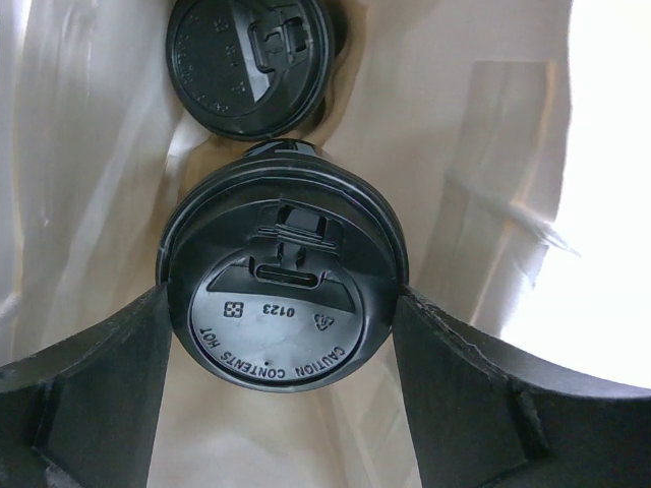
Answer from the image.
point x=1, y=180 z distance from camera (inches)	10.7
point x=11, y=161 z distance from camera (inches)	10.7
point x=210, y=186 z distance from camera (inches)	5.3
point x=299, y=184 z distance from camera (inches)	5.3
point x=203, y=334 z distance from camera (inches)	5.8
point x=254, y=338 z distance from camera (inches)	5.9
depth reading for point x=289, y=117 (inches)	8.6
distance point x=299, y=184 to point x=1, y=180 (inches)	9.8
